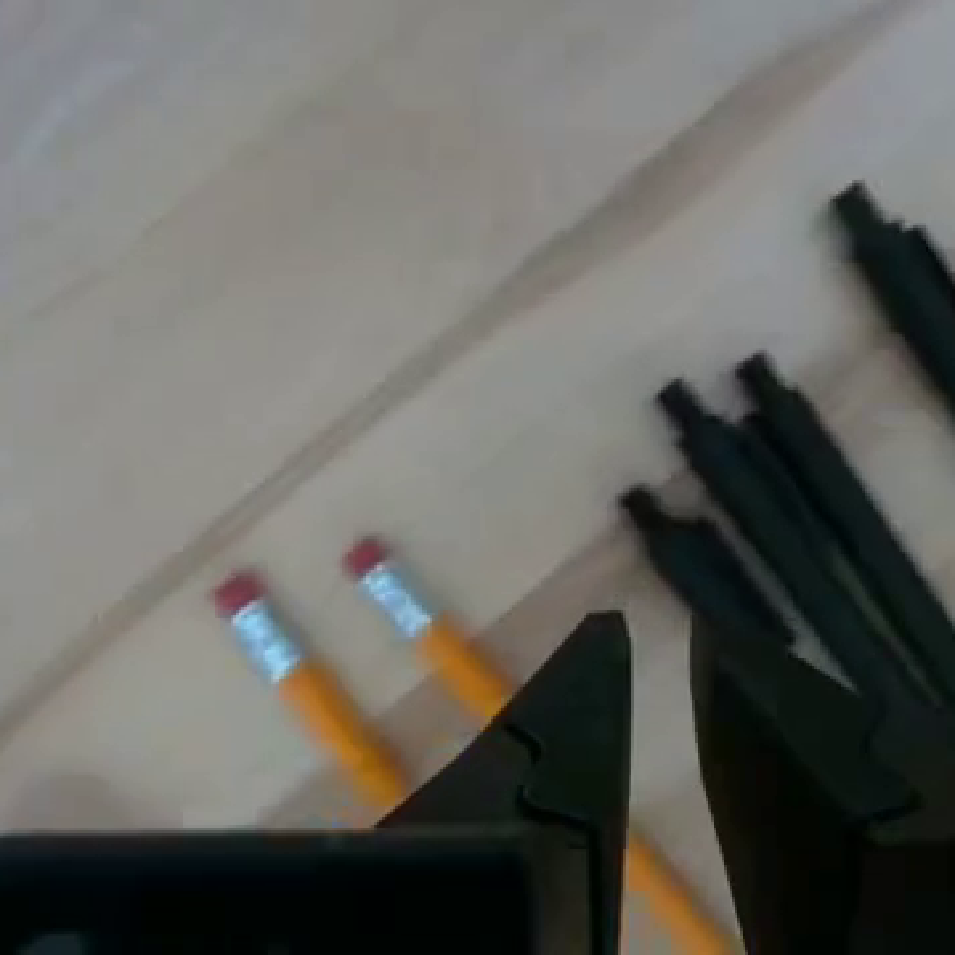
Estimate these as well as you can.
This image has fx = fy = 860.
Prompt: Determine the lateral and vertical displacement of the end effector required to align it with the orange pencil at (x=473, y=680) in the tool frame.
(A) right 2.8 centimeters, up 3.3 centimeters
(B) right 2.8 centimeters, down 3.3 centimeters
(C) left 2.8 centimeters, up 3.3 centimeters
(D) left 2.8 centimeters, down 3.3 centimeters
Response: (D)

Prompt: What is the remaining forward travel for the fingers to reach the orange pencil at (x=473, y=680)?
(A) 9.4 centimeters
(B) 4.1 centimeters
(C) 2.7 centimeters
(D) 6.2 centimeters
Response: (B)

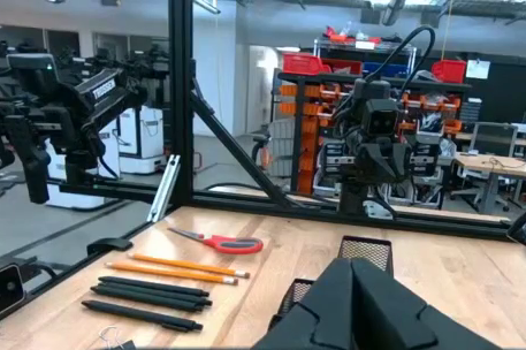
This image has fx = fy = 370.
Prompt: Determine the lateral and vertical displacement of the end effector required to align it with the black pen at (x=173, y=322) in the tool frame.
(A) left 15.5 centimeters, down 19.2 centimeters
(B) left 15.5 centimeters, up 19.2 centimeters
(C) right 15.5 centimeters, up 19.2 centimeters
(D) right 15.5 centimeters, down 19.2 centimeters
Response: (A)

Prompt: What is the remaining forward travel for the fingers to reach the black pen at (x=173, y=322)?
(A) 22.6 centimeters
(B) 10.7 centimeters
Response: (A)

